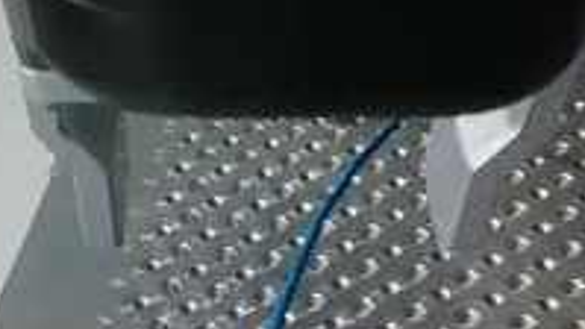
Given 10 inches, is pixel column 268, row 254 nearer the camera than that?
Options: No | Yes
No

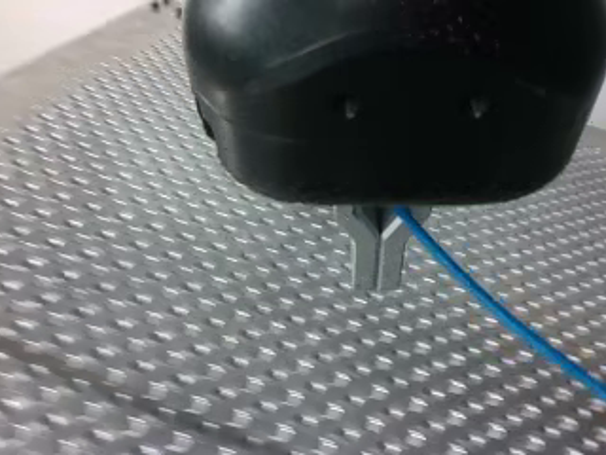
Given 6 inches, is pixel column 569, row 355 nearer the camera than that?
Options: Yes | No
No

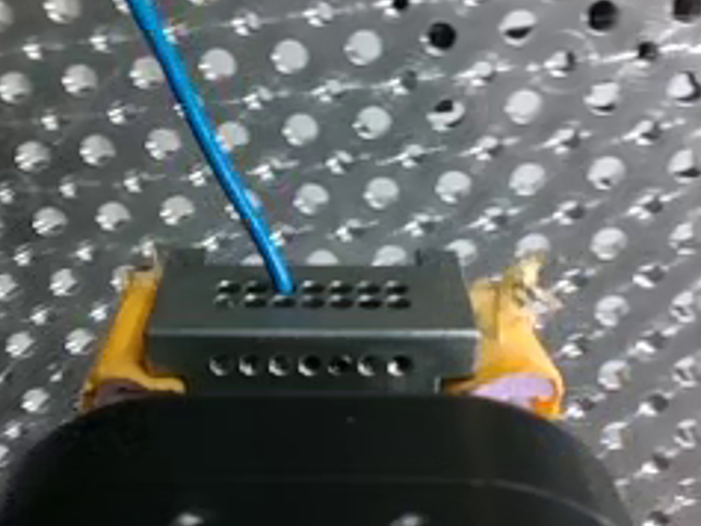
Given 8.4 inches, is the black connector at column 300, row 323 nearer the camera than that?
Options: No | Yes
Yes

